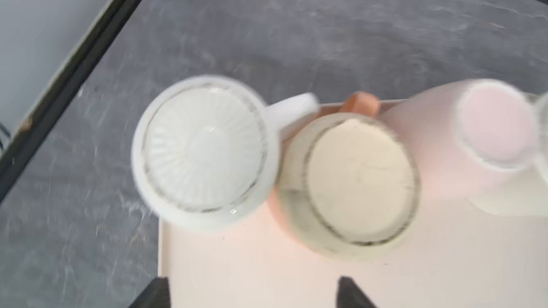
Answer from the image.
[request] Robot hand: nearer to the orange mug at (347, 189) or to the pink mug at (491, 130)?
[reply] The orange mug.
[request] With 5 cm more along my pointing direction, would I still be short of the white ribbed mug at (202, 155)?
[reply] Yes.
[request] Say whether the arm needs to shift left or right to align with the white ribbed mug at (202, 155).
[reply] Left.
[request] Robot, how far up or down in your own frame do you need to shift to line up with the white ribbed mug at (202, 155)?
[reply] Up: 0.2 cm.
